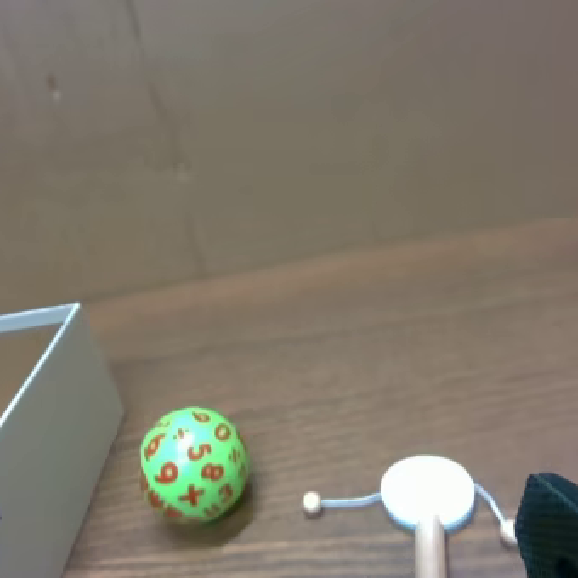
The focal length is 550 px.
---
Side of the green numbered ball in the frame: left.
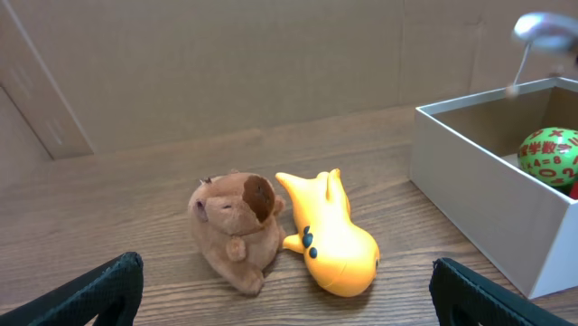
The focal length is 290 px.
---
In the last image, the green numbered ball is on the right.
